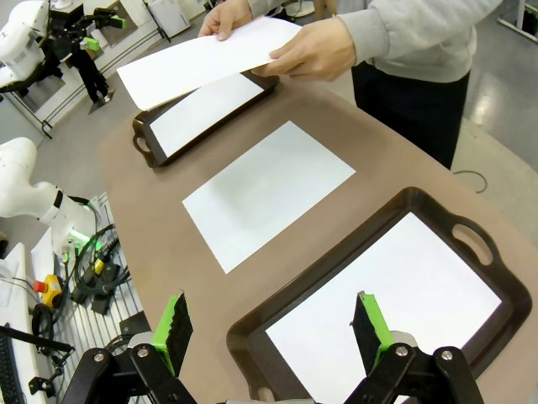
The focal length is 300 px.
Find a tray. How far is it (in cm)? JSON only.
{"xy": [264, 368], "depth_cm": 40.8}
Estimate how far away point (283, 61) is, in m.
0.378
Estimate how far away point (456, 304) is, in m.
0.368
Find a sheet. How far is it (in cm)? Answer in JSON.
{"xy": [270, 187], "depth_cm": 58.1}
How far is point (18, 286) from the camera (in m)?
0.823
